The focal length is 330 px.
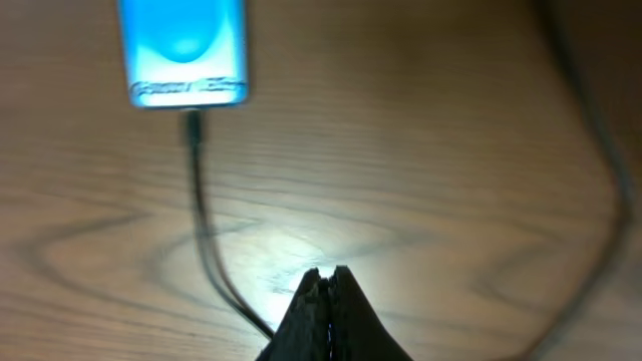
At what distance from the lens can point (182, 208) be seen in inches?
8.98

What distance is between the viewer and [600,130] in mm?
199

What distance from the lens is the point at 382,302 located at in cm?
22.8

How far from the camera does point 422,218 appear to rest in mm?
216

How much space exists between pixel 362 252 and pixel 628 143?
0.583 feet

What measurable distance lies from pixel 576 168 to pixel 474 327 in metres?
0.12

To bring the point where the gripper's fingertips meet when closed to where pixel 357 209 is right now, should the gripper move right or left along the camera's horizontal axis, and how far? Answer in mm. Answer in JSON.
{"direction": "right", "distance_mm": 27}

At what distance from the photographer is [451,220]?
21.5cm

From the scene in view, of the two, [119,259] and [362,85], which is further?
[119,259]

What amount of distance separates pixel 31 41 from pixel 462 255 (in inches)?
12.75

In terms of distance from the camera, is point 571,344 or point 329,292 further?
point 571,344

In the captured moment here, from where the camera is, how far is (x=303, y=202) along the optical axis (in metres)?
0.22

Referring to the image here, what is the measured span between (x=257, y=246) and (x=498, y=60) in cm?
19.6

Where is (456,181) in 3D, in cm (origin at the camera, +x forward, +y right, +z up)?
(21.0, 9.0, -0.1)

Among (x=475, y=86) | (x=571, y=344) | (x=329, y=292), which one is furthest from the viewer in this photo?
(x=571, y=344)

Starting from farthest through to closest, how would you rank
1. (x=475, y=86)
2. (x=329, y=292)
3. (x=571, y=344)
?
(x=571, y=344) > (x=475, y=86) > (x=329, y=292)

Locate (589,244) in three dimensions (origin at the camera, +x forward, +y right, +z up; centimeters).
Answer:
(21.0, 17.7, -4.3)

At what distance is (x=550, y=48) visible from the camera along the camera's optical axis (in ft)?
0.64

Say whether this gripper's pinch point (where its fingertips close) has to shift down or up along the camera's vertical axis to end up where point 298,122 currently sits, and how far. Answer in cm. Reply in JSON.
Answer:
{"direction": "up", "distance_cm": 7.1}

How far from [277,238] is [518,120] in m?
0.17

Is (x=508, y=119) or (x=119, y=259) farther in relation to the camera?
(x=119, y=259)

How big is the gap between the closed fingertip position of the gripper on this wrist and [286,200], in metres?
0.13

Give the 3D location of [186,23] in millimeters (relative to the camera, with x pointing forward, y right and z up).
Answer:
(200, -82, 96)

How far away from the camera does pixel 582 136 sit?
0.658 ft

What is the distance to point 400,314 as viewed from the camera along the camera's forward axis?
22.8cm

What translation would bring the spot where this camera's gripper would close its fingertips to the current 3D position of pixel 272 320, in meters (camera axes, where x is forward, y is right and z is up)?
(0.142, -0.033, -0.068)

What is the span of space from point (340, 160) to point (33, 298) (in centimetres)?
25.9
